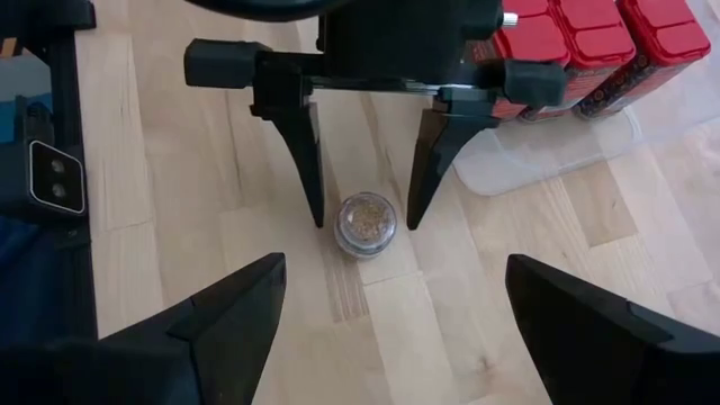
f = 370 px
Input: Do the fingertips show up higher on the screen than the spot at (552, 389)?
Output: Yes.
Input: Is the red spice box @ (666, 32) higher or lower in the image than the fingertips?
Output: Higher.
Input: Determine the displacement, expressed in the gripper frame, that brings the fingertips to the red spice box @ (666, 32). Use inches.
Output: Right 8.0 inches; up 3.1 inches; forward 7.1 inches.
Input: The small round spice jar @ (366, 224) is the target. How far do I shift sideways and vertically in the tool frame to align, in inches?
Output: Left 0.3 inches; down 1.5 inches.
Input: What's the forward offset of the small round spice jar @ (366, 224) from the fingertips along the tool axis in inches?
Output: 4.5 inches.
